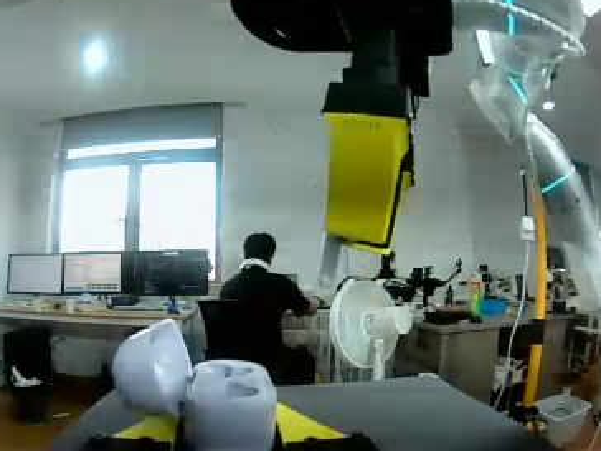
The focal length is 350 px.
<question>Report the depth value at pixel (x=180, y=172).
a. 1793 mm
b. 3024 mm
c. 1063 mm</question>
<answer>b</answer>
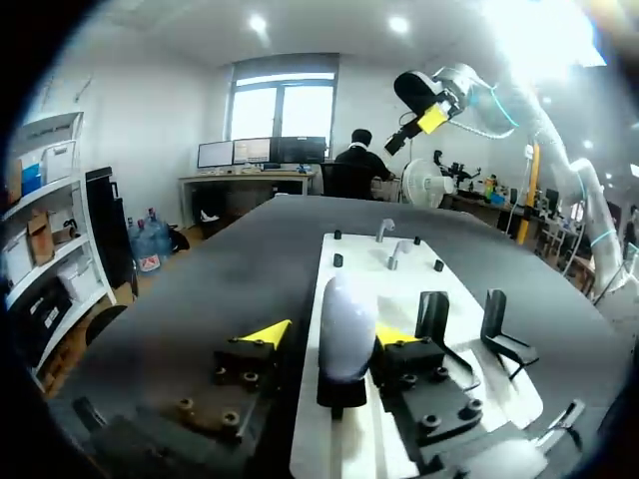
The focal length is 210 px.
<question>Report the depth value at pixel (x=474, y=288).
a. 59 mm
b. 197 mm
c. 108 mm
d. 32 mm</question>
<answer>b</answer>
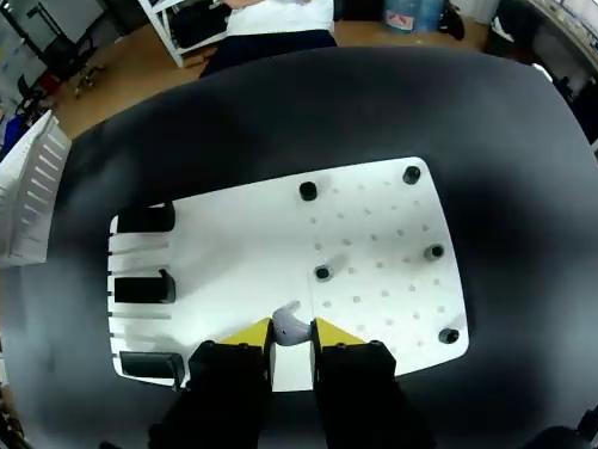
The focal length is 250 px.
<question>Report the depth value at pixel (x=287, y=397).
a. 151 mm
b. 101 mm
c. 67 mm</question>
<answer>a</answer>
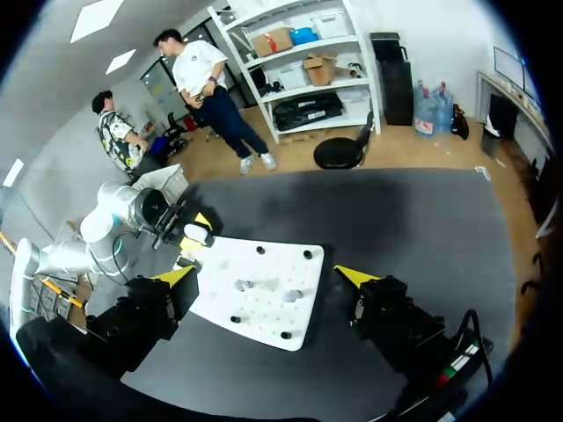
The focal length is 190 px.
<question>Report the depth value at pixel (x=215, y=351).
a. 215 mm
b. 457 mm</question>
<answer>a</answer>
